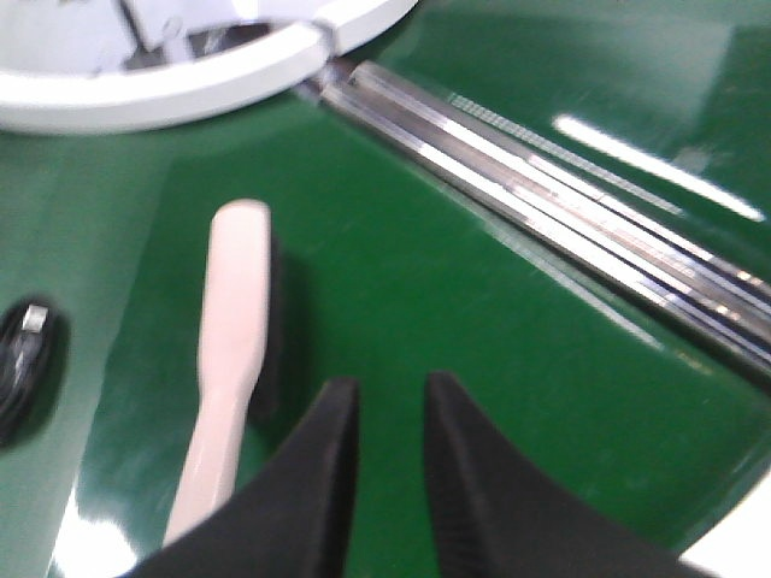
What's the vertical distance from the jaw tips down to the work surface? approximately 0.222 meters
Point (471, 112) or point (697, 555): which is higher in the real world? point (697, 555)
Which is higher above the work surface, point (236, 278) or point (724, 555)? point (236, 278)
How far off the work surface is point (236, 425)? approximately 0.063 meters
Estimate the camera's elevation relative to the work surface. approximately 0.334 meters
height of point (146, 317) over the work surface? approximately 0.000 meters
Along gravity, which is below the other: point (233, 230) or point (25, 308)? point (25, 308)
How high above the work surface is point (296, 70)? approximately 0.016 meters
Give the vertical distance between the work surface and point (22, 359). approximately 0.019 meters
